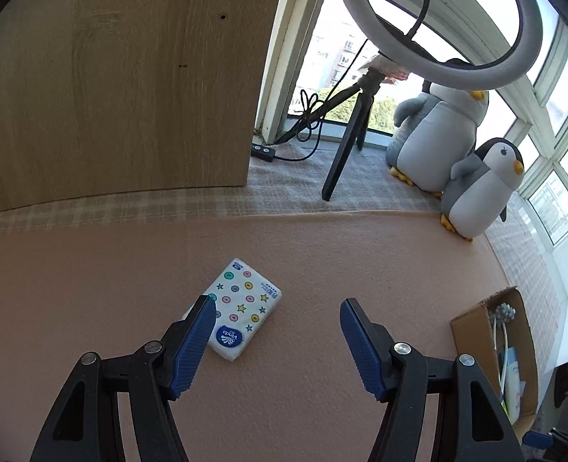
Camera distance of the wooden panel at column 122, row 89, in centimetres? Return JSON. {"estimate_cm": 16.9}
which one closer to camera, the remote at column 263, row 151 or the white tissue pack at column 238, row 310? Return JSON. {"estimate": "white tissue pack"}
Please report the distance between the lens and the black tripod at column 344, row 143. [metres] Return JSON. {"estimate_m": 0.304}
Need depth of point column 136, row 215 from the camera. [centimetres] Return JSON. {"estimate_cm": 24.1}
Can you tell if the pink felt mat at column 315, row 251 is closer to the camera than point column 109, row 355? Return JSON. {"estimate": false}
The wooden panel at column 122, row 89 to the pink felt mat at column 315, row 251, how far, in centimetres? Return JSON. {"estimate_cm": 28.3}
